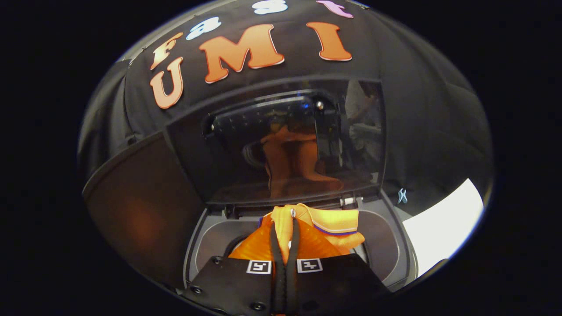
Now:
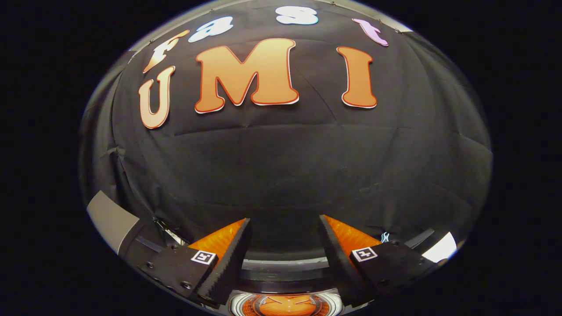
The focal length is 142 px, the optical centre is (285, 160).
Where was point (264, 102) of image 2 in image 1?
[258, 66]
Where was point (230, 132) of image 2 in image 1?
[236, 91]
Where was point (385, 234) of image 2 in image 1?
[402, 191]
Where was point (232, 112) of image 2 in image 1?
[235, 77]
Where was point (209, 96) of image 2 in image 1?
[215, 69]
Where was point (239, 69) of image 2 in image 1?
[235, 48]
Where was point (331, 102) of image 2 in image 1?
[311, 59]
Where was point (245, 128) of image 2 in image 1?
[247, 86]
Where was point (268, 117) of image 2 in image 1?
[264, 75]
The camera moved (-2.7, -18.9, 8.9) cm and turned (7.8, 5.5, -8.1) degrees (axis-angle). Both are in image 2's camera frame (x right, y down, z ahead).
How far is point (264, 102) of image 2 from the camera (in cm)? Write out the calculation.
Match in image 1: (258, 66)
Lens distortion: too large to triangulate
Depth ≈ 42.1 cm
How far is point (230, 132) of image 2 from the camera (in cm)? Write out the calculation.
Match in image 1: (236, 91)
Lens distortion: too large to triangulate
Depth ≈ 45.6 cm
